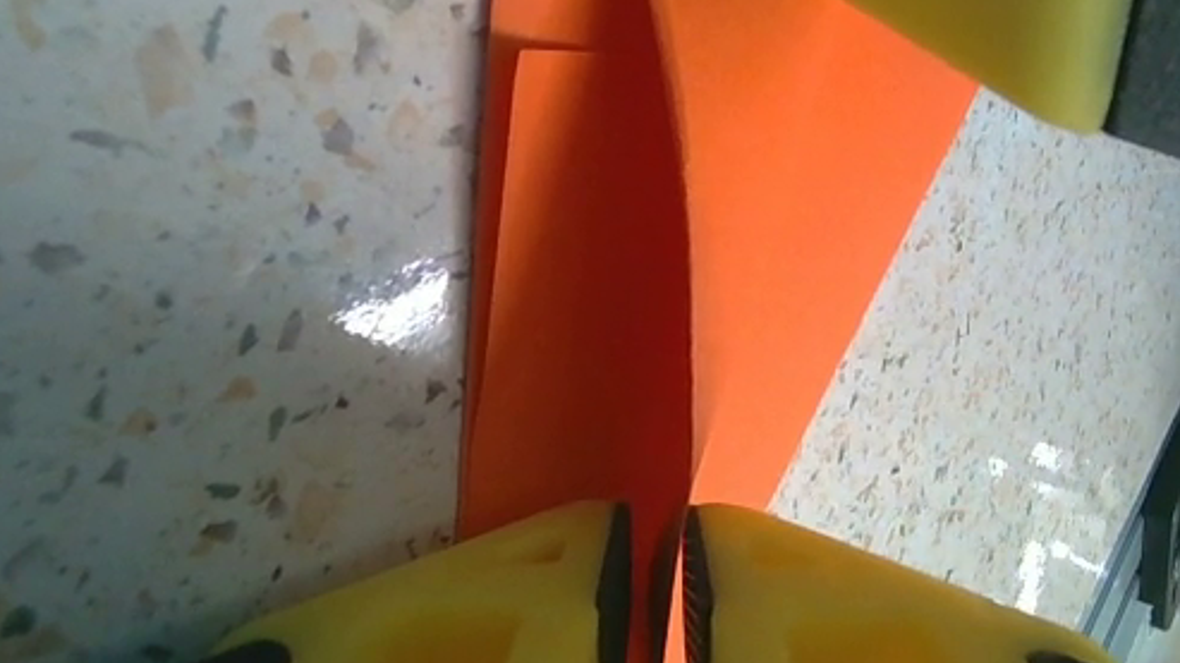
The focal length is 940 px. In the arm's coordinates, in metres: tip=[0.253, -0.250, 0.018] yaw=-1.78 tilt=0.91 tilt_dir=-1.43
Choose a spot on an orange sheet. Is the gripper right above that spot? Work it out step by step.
Orange sheet: pixel (716, 144)
Where the gripper would land: (639, 538)
Offset right in the image ≈ 0.020 m
Offset up in the image ≈ 0.037 m
Image right, in the arm's axes = (cos(yaw), sin(yaw)) = (cos(-1.78), sin(-1.78)) = (-0.208, -0.978)
Image up, in the arm's axes = (-sin(yaw), cos(yaw)) = (0.978, -0.208)
Move = offset right * image right + offset up * image up = 0.020 * (-0.208, -0.978) + 0.037 * (0.978, -0.208) = (0.032, -0.027) m
Target = tip + move = (0.253, -0.250) + (0.032, -0.027) = (0.285, -0.277) m
Distance to move = sqrt(0.032^2 + (-0.027)^2) = 0.042 m
Lined up (within 0.02 m)? 0.042 >= 0.02, so no
